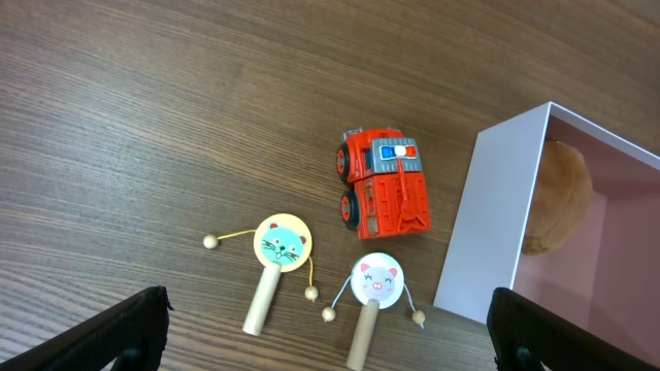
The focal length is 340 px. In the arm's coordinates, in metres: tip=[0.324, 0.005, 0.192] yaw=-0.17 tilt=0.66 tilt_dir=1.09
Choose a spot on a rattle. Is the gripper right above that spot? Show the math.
Rattle: pixel (283, 236)
Spot straight below the gripper: (274, 263)
Gap right in the image ≈ 0.007 m
Gap up in the image ≈ 0.023 m
Image right, in the arm's axes = (cos(yaw), sin(yaw)) = (cos(-0.17), sin(-0.17)) = (0.986, -0.169)
Image up, in the arm's axes = (-sin(yaw), cos(yaw)) = (0.169, 0.986)
Move = gap right × image right + gap up × image up = 0.007 × (0.986, -0.169) + 0.023 × (0.169, 0.986) = (0.011, 0.021) m
Goal = tip + move = (0.324, 0.005) + (0.011, 0.021) = (0.335, 0.026) m
Distance to move = √(0.011² + 0.021²) = 0.024 m
Lined up (within 0.02 m)? 0.024 ≥ 0.02, so no
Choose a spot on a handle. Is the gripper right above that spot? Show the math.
Handle: pixel (264, 293)
Spot straight below the gripper: (274, 263)
Gap right in the image ≈ -0.007 m
Gap up in the image ≈ -0.024 m
Image right, in the arm's axes = (cos(yaw), sin(yaw)) = (cos(-0.17), sin(-0.17)) = (0.986, -0.169)
Image up, in the arm's axes = (-sin(yaw), cos(yaw)) = (0.169, 0.986)
Move = gap right × image right + gap up × image up = -0.007 × (0.986, -0.169) + (-0.024) × (0.169, 0.986) = (-0.011, -0.022) m
Goal = tip + move = (0.324, 0.005) + (-0.011, -0.022) = (0.313, -0.017) m
Distance to move = √((-0.011)² + (-0.022)²) = 0.025 m
Lined up (within 0.02 m)? 0.025 ≥ 0.02, so no
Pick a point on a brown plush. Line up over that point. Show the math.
Brown plush: pixel (562, 191)
Spot straight below the gripper: (274, 263)
Gap right in the image ≈ 0.227 m
Gap up in the image ≈ 0.061 m
Image right, in the arm's axes = (cos(yaw), sin(yaw)) = (cos(-0.17), sin(-0.17)) = (0.986, -0.169)
Image up, in the arm's axes = (-sin(yaw), cos(yaw)) = (0.169, 0.986)
Move = gap right × image right + gap up × image up = 0.227 × (0.986, -0.169) + 0.061 × (0.169, 0.986) = (0.234, 0.022) m
Goal = tip + move = (0.324, 0.005) + (0.234, 0.022) = (0.558, 0.027) m
Distance to move = √(0.234² + 0.022²) = 0.235 m
Lined up before moving (within 0.02 m)? 0.235 ≥ 0.02, so no
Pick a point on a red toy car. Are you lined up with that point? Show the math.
Red toy car: pixel (378, 163)
Spot straight below the gripper: (274, 263)
Gap right in the image ≈ 0.072 m
Gap up in the image ≈ 0.078 m
Image right, in the arm's axes = (cos(yaw), sin(yaw)) = (cos(-0.17), sin(-0.17)) = (0.986, -0.169)
Image up, in the arm's axes = (-sin(yaw), cos(yaw)) = (0.169, 0.986)
Move = gap right × image right + gap up × image up = 0.072 × (0.986, -0.169) + 0.078 × (0.169, 0.986) = (0.084, 0.065) m
Goal = tip + move = (0.324, 0.005) + (0.084, 0.065) = (0.408, 0.070) m
Distance to move = √(0.084² + 0.065²) = 0.106 m
Lined up (within 0.02 m)? 0.106 ≥ 0.02, so no
